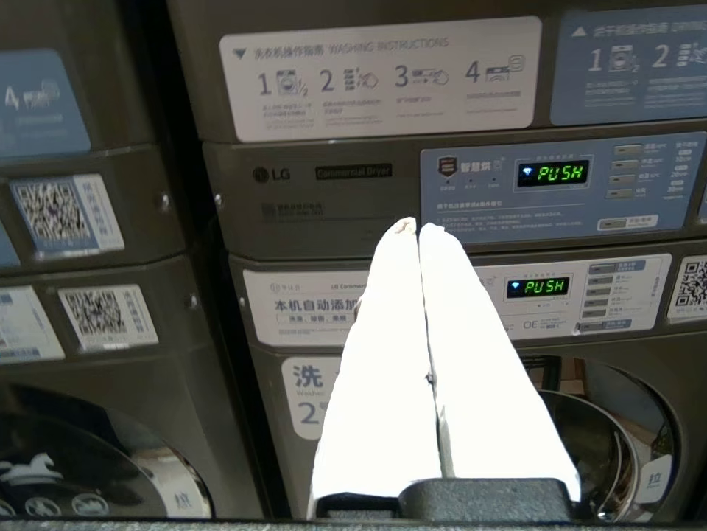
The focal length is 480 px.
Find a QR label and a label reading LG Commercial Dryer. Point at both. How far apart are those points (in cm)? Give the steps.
QR label: at (109, 314), depth ≈ 58.3 cm
Label reading LG Commercial Dryer: at (436, 76), depth ≈ 43.9 cm
Gap across the image ≈ 44.3 cm
Depth gap = 58.3 − 43.9 = 14.4 cm
Distance = √(gap across the image² + depth gap²) = √(44.3² + 14.4²) = 46.6 cm
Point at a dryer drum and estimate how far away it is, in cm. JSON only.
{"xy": [17, 450], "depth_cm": 71.8}
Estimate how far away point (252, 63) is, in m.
0.438
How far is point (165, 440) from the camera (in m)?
0.695
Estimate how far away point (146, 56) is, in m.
0.479
